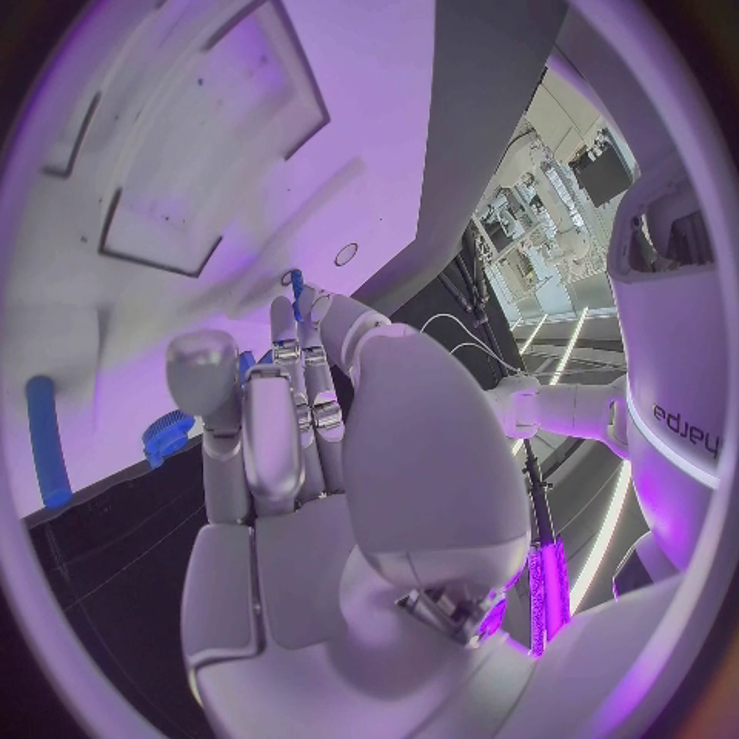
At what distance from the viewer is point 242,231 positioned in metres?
0.08

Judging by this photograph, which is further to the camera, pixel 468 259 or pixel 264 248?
pixel 468 259

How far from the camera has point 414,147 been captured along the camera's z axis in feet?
0.34

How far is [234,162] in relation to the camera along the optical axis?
1.76 inches

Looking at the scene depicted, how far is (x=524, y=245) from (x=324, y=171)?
155.78 inches

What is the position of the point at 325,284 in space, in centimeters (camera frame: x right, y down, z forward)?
(-3.3, -6.2, 18.2)

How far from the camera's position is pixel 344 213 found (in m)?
0.12

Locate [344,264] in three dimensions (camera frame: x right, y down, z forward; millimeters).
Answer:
(-16, -73, 172)

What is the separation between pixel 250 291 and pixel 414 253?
25.6 cm

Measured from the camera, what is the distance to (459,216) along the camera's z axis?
0.28 meters

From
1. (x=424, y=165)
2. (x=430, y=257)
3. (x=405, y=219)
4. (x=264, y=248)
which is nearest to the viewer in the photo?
(x=264, y=248)

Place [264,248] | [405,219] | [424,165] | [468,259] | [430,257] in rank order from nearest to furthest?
[264,248] → [424,165] → [405,219] → [430,257] → [468,259]

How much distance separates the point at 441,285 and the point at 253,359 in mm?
653

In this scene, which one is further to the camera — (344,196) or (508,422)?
(508,422)

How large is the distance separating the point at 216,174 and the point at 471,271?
741mm

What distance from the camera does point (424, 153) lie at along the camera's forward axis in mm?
113

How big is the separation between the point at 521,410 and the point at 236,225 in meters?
0.53

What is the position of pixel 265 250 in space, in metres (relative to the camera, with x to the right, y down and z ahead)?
(-0.053, -0.052, 0.100)

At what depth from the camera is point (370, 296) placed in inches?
12.93

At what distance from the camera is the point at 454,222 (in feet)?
0.95

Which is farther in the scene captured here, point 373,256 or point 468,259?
point 468,259

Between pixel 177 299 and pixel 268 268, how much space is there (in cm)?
5.5

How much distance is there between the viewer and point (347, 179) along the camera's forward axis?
0.10m
